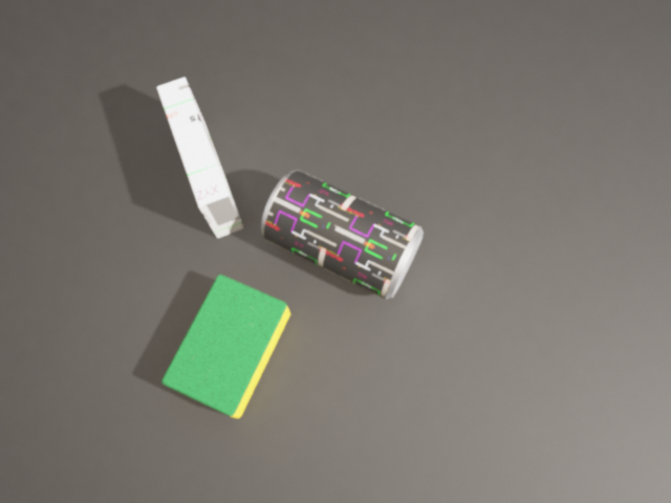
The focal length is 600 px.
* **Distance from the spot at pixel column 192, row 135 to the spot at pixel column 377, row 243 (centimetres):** 18
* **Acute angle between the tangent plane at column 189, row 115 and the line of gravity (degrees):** 90
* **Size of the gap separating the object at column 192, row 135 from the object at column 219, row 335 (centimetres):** 5
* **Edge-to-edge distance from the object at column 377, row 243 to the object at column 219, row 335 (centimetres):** 4
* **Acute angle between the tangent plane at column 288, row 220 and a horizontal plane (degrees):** 34
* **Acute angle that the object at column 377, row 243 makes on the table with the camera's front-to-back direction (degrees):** 58
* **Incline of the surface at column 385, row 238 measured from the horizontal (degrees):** 2
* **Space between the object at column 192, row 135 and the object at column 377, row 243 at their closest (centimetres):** 3
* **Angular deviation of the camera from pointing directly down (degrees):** 19
